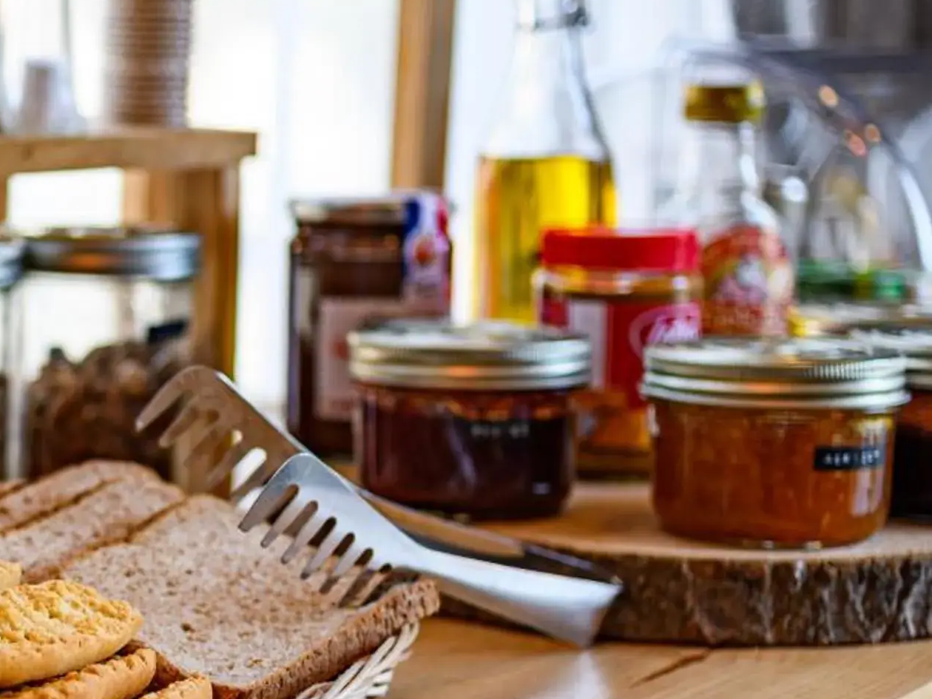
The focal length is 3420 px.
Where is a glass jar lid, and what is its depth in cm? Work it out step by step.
Pixel: (777, 375)
Endpoints: (646, 370), (905, 377)
Size in the image = √((905 − 646)² + (377 − 370)²) = 259 px
Physical size ≈ 9.8 cm
Depth = focal length × physical size ÷ size in the image = 3420 × 9.8 ÷ 259 = 129.4 cm
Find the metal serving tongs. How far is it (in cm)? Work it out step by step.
Pixel: (364, 521)
Endpoints: (137, 415), (599, 628)
Size in the image = √((599 − 137)² + (628 − 415)²) = 509 px
Physical size ≈ 18.4 cm
Depth = focal length × physical size ÷ size in the image = 3420 × 18.4 ÷ 509 = 123.6 cm
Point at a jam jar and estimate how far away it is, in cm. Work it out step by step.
Pixel: (772, 439)
Endpoints: (654, 439), (892, 439)
Size in the image = 892 − 654 = 238 px
Physical size ≈ 9.0 cm
Depth = focal length × physical size ÷ size in the image = 3420 × 9.0 ÷ 238 = 129.3 cm
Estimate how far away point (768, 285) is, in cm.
148.5
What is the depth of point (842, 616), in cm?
127.9
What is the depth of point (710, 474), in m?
1.313
